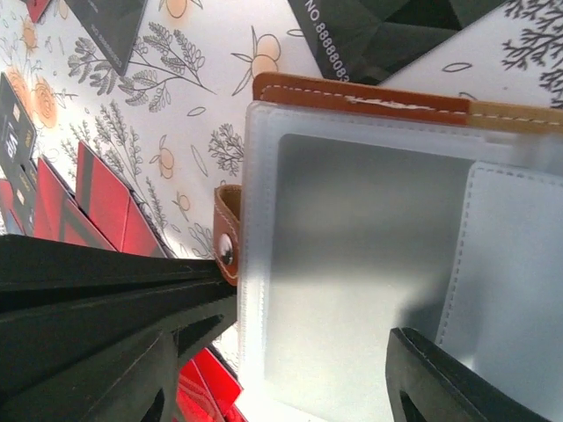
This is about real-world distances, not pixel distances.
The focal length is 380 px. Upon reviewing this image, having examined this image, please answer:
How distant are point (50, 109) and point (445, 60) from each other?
0.223 meters

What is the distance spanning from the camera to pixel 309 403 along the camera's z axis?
11.6cm

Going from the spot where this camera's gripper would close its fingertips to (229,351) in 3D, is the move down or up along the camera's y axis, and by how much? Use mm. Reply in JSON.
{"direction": "down", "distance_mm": 29}

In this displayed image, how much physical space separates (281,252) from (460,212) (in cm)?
4.4

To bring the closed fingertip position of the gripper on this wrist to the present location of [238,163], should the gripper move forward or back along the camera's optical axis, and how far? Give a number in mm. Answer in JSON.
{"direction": "forward", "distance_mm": 41}

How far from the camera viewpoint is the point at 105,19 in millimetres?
164

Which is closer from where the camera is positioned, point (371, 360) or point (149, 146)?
point (371, 360)

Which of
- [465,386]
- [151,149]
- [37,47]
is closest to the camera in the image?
[465,386]

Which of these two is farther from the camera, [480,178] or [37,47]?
[37,47]

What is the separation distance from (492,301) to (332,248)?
37 millimetres

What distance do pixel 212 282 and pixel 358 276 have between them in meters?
0.050

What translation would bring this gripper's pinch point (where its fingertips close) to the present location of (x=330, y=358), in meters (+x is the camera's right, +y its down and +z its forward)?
(0.013, 0.007, 0.011)

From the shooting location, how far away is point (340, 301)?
9.8 centimetres

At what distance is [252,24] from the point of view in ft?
0.383

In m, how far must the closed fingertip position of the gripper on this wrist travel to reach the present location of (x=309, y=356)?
0.017

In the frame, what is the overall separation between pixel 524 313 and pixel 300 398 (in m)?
0.069

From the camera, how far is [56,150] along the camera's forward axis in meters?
0.233

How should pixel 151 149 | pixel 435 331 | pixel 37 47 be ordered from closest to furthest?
1. pixel 435 331
2. pixel 151 149
3. pixel 37 47

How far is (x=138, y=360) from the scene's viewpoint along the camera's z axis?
7.4 centimetres

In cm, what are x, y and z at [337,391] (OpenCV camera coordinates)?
(1.6, 5.3, 11.0)

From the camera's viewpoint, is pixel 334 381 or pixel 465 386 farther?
pixel 334 381

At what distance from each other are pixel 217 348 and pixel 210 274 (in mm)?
69

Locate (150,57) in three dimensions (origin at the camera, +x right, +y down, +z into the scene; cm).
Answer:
(-5.3, -6.2, 15.2)

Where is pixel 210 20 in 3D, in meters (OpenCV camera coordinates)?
(-0.024, -0.064, 0.127)

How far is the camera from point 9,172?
0.294 m

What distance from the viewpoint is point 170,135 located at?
15.7cm

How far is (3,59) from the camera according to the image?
247 millimetres
